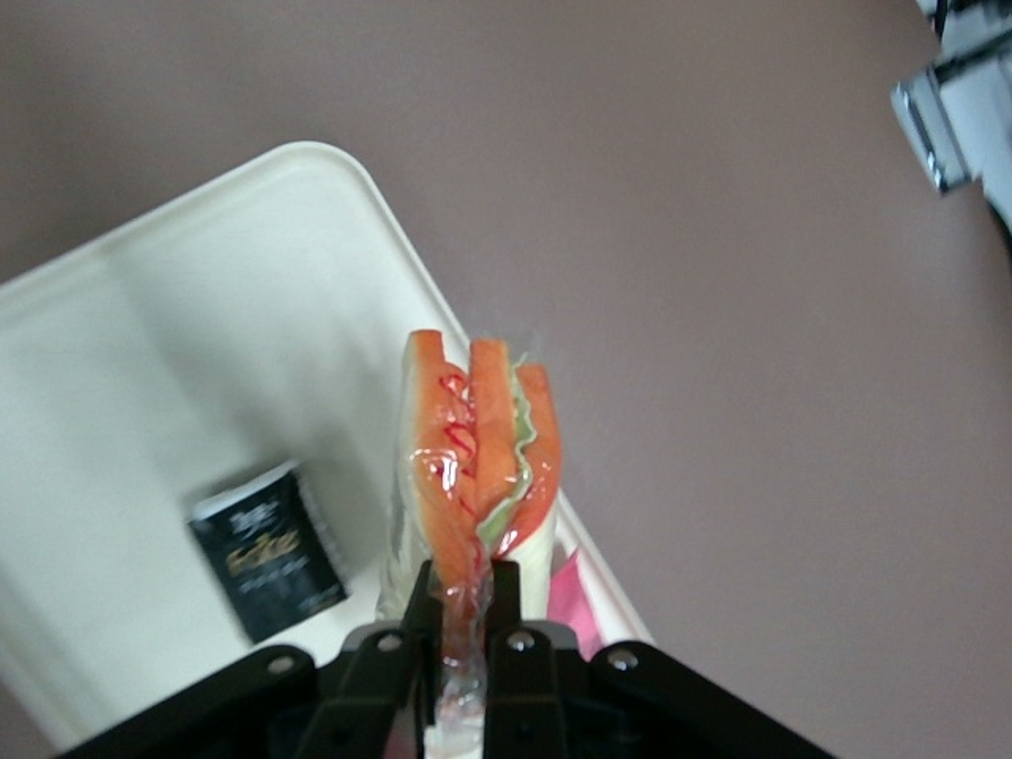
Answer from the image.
(1) Looking at the small black packet seen at <271, 551>, how wide is it (inches)? Return JSON.
Solution: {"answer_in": 2}
(2) How far away from the viewer does the small black packet seen at <271, 551> sit (inches)? Return JSON.
Solution: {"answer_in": 12}
(3) Whats the length of the small black packet seen at <271, 551>
Report lengths in inches. Return JSON.
Solution: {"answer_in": 3}
(4) How far into the scene is the sandwich seen at <476, 451>, counting from the camera (inches)? Return JSON.
Solution: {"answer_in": 6}
